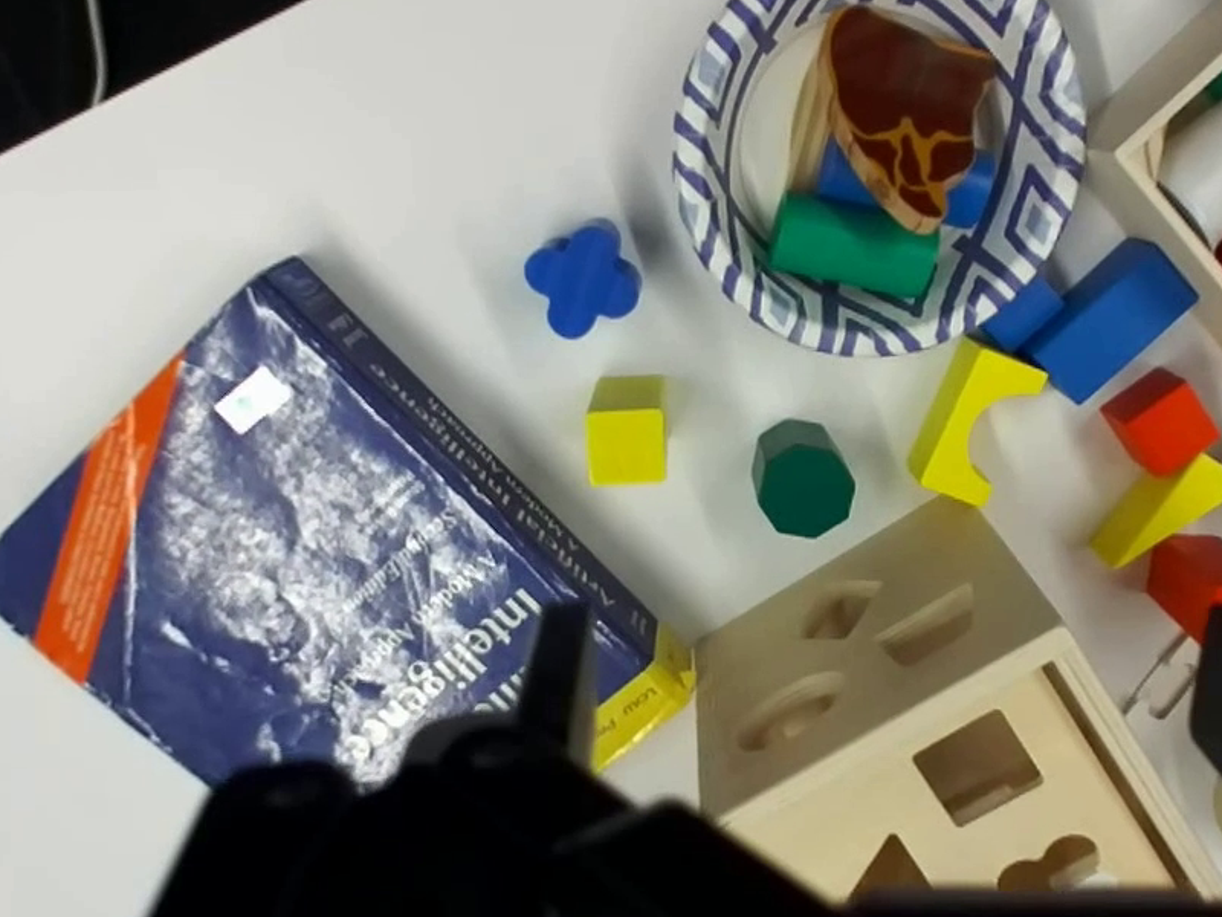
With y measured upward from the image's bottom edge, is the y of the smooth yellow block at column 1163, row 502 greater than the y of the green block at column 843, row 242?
No
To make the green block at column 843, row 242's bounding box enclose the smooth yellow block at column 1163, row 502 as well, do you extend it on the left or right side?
Right
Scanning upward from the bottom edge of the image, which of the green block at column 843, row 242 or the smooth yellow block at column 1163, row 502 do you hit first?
The smooth yellow block
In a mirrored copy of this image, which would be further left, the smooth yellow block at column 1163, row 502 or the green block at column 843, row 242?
The smooth yellow block
